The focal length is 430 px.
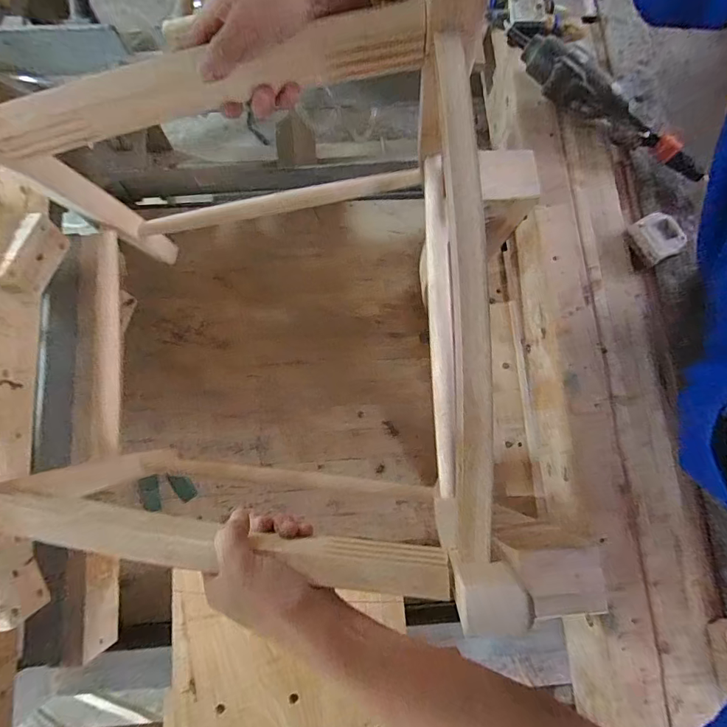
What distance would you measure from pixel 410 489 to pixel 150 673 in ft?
1.948

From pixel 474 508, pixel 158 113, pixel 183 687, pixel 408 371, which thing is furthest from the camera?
pixel 408 371

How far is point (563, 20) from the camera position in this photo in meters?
0.544

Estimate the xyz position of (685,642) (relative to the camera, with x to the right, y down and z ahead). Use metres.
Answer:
(0.311, 0.269, 0.416)

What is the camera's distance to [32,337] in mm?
550

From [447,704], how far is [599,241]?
18.74 inches

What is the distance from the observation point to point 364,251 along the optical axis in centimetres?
95.9

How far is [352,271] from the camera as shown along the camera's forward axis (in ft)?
3.128

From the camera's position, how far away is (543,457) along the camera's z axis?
1.702 ft

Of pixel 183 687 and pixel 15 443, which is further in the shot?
pixel 15 443

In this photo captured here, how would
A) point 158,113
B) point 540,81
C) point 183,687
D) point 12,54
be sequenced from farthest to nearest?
point 12,54 > point 540,81 > point 183,687 > point 158,113

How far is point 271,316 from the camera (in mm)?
931

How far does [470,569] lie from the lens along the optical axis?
0.957 ft

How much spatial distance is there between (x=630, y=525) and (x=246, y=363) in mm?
717

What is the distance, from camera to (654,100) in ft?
1.759

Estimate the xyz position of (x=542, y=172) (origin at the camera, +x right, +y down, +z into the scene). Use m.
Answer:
(0.214, -0.229, 0.517)

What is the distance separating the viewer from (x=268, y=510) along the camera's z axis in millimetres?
837

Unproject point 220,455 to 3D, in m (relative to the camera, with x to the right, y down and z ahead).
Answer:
(-0.286, 0.183, 0.861)

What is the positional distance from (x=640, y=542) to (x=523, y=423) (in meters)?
0.418

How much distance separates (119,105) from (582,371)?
50.6 centimetres

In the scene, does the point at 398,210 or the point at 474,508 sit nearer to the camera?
the point at 474,508

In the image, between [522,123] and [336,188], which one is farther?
[336,188]

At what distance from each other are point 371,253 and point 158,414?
1.868 feet
